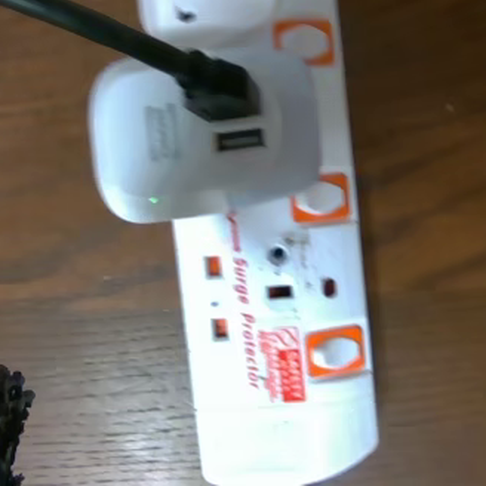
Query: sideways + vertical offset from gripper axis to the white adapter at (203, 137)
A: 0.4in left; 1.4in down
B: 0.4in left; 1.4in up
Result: B: 0.4in left; 1.4in up
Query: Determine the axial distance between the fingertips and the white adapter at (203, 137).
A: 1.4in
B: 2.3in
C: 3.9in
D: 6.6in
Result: B: 2.3in
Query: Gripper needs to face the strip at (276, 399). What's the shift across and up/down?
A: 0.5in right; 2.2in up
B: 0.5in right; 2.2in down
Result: B: 0.5in right; 2.2in down
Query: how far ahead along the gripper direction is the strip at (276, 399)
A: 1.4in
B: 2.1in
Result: B: 2.1in
